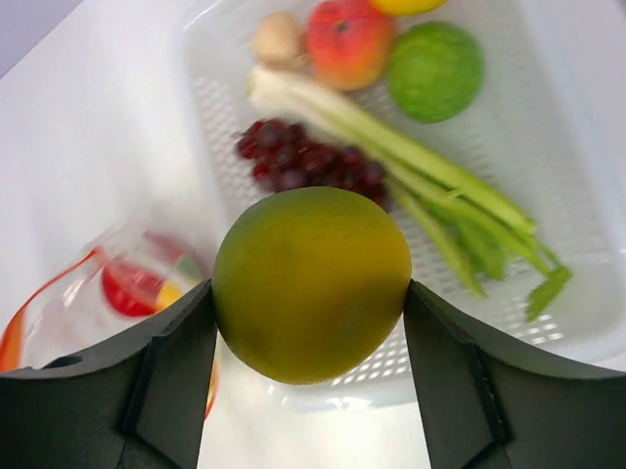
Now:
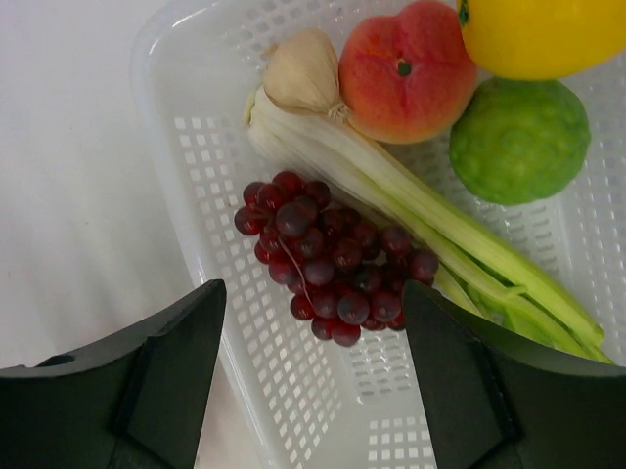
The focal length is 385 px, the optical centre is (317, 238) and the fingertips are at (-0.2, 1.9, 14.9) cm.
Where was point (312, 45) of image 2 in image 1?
[279, 18]
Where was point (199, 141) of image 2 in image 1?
[213, 97]
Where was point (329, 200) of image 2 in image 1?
[305, 136]
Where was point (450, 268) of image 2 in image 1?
[403, 182]
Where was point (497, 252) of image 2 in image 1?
[433, 162]
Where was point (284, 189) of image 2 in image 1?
[270, 125]
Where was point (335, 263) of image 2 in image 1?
[304, 171]
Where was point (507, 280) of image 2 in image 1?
[446, 186]
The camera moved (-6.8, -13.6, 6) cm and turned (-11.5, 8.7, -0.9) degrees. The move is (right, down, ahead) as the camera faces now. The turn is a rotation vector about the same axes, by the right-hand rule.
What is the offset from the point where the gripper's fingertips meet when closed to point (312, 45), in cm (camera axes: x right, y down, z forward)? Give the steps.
Same point in image 1: (279, 18)
Lens distortion: small
Corrected for the turn = (279, 18) rotated by (11.5, -8.7, 0.9) degrees = (212, -110)
Parallax in y = -110 - 45 = -155 px
Pixels from centre = -110 - 238 = -348 px
Depth = (focal length · move down - pixels from centre · move ahead) / parallax = (385 · (-13.6) - (-348) · 6) / (-155) = (-5236 - (-2088)) / (-155) = -3148 / (-155) = 20.3 cm
Right of the camera = (x - centre x) · depth / focal length = (312 - 317) · 20.3 / 385 = -0.3 cm
Down from the camera = (y - centre y) · depth / focal length = (45 - 238) · 20.3 / 385 = -10.2 cm
From the fingertips = (right, down, depth) - fingertips = (-0.3, -10.2, 20.3) - (-0.2, 1.9, 14.9) = (-0.1, -12.1, 5.4) cm
Between the fingers? no
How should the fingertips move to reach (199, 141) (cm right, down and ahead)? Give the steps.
Same point in image 1: (213, 97)
Lens distortion: small
Corrected for the turn = (213, 97) rotated by (11.5, -8.7, 0.9) degrees = (135, -14)
Parallax in y = -14 - 141 = -155 px
Pixels from centre = -14 - 238 = -252 px
Depth = (focal length · move down - pixels from centre · move ahead) / parallax = (385 · (-13.6) - (-252) · 6) / (-155) = (-5236 - (-1512)) / (-155) = -3724 / (-155) = 24.0 cm
Right of the camera = (x - centre x) · depth / focal length = (199 - 317) · 24.0 / 385 = -7.4 cm
Down from the camera = (y - centre y) · depth / focal length = (141 - 238) · 24.0 / 385 = -6.0 cm
From the fingertips = (right, down, depth) - fingertips = (-7.4, -6.0, 24.0) - (-0.2, 1.9, 14.9) = (-7.2, -7.9, 9.1) cm
Between the fingers? no
